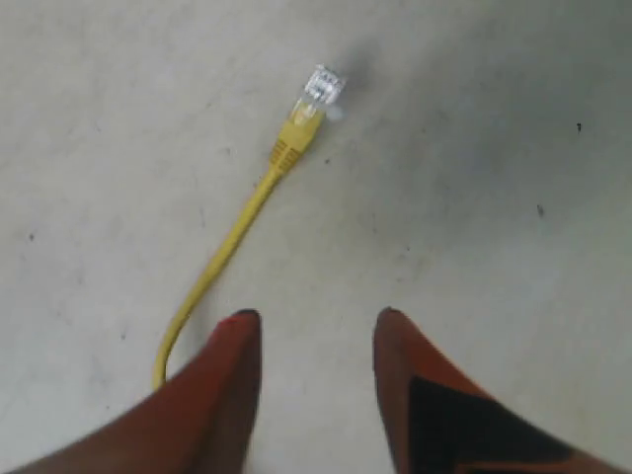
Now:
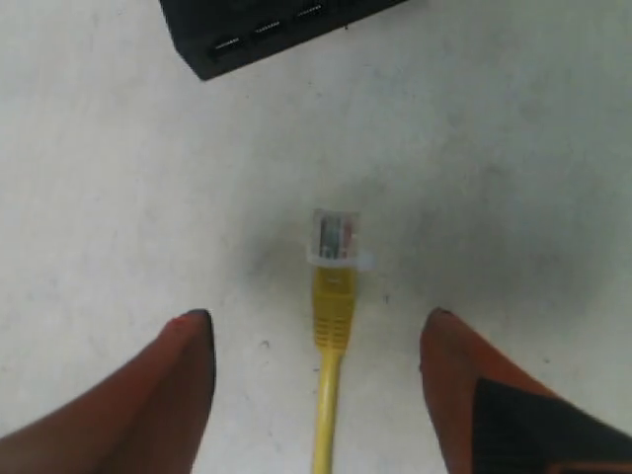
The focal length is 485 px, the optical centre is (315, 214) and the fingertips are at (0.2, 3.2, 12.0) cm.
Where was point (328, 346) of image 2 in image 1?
[276, 164]
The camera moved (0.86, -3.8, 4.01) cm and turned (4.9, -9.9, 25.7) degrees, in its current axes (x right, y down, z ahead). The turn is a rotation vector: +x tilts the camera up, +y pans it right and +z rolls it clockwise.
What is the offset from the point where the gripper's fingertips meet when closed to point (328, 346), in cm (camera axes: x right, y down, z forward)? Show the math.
Same point in image 1: (276, 164)
Lens distortion: small
With the camera's turn undone = (276, 164) rotated by (-4.9, 9.9, -25.7) degrees = (349, 208)
Disparity in y = 208 − 346 = -138 px
Pixels from centre = 208 − 214 = -6 px
Depth = (focal length × move down − pixels from centre × move ahead) ÷ disparity = (485 × (-3.8) − (-6) × 4.01) ÷ (-138) = (-1843 − (-24.06)) ÷ (-138) = -1818.94 ÷ (-138) = 13.2 cm
Right of the camera = (x − centre x) × depth ÷ focal length = (328 − 315) × 13.2 ÷ 485 = 0.4 cm
Down from the camera = (y − centre y) × depth ÷ focal length = (346 − 214) × 13.2 ÷ 485 = 3.6 cm
From the fingertips = (right, down, depth) − fingertips = (0.4, 3.6, 13.2) − (0.2, 3.2, 12.0) = (0.2, 0.4, 1.2) cm
If I closed now, would that point be between the fingertips? maybe
